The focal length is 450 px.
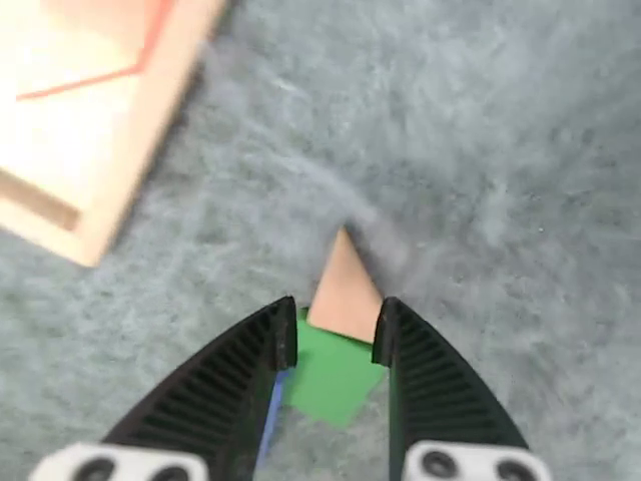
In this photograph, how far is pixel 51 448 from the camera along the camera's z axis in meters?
0.20

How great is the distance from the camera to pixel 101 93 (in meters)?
0.13

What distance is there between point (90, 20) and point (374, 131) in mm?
81

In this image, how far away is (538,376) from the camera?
17.2 centimetres

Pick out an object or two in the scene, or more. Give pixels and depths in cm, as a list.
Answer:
- tan triangle (344, 285): 14.7 cm

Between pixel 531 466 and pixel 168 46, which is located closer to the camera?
pixel 531 466

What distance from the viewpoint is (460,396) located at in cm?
9.2

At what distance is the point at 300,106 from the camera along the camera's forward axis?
0.424 ft

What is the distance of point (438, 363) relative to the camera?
4.02 inches

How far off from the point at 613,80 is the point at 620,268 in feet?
0.20

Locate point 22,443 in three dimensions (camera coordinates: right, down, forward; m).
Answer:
(-0.135, 0.089, 0.197)

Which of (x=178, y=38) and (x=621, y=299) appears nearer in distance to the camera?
(x=178, y=38)

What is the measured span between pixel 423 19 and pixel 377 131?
0.102ft

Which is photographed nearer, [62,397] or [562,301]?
[562,301]

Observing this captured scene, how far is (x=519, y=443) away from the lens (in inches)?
3.16

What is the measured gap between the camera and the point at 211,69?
0.411 ft

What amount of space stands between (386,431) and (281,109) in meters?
0.14

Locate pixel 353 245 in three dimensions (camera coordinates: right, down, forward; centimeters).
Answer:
(0.7, 0.1, 14.8)
